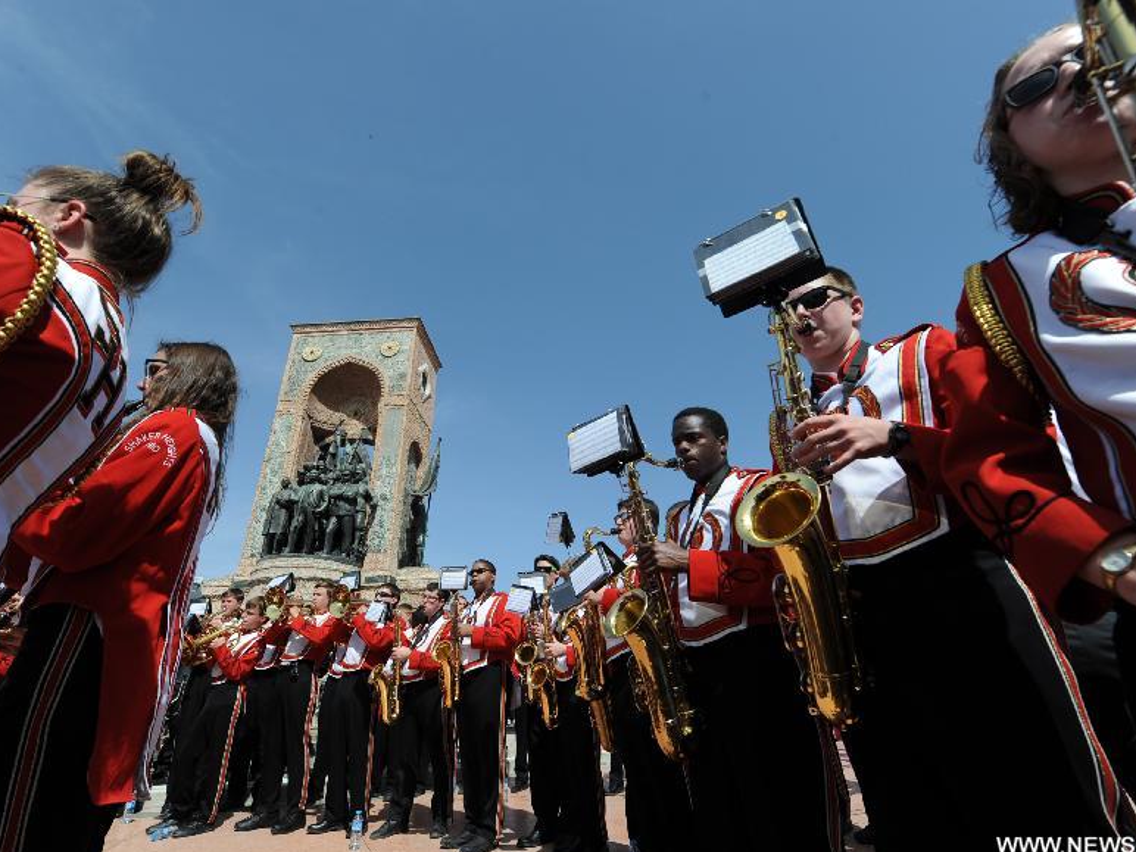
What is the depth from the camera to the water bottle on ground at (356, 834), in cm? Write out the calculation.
Opposite edges: (360, 811), (353, 851)
Real span parallel to the image plane ≈ 36.6 cm
Span in pixels = sqrt((360 - 353)^2 + (851 - 811)^2) = 41 px
Focal length ≈ 670 px
Distance from the camera = focal length * real span / span in pixels = 670 * 36.6 / 41 = 598.1 cm
